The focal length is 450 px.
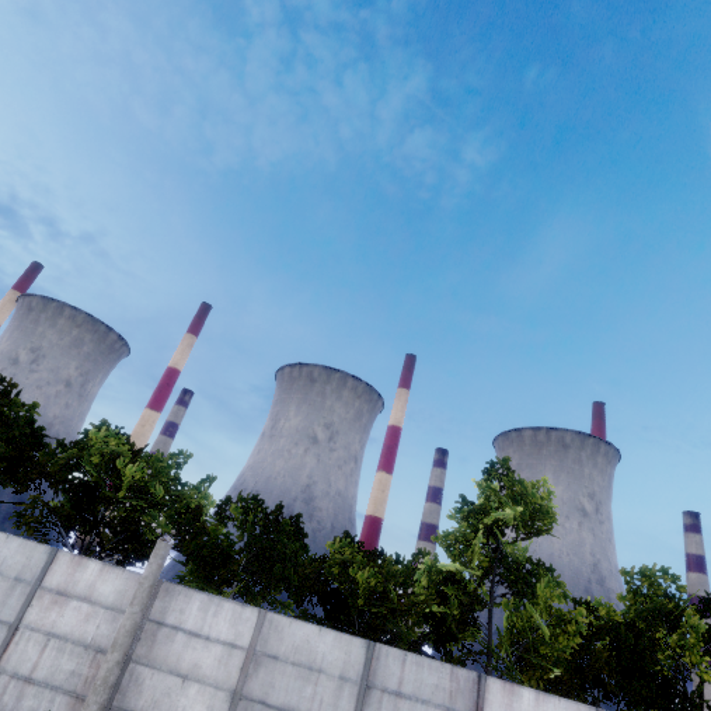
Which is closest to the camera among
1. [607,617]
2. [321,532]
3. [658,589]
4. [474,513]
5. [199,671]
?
[199,671]

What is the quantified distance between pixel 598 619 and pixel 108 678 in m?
15.4

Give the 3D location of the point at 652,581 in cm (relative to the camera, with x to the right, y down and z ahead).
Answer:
(1135, 883, 1677)

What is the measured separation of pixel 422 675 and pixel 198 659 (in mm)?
5603

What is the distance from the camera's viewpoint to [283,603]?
1439cm

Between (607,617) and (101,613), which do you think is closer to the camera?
(101,613)

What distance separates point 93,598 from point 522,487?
13172mm

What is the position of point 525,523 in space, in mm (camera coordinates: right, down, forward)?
(5720, 5856, 14889)

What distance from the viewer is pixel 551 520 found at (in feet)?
49.4

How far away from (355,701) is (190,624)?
4.52 meters

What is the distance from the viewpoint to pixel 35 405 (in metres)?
20.2

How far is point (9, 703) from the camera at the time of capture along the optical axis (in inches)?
404

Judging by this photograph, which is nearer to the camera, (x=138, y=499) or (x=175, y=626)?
(x=175, y=626)

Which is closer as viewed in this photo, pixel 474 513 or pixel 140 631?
pixel 140 631

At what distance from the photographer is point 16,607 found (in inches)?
442

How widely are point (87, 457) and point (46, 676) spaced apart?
7738mm

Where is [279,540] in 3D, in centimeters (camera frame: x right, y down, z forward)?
(-276, 696, 1614)

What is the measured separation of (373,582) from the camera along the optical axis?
1399cm

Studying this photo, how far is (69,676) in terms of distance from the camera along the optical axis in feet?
34.6

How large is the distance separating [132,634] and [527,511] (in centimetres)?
1220

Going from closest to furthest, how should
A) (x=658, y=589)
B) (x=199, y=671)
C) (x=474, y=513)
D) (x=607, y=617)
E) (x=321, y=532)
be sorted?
(x=199, y=671)
(x=474, y=513)
(x=658, y=589)
(x=607, y=617)
(x=321, y=532)

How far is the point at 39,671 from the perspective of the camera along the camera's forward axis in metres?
10.6

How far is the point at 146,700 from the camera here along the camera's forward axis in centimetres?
1036
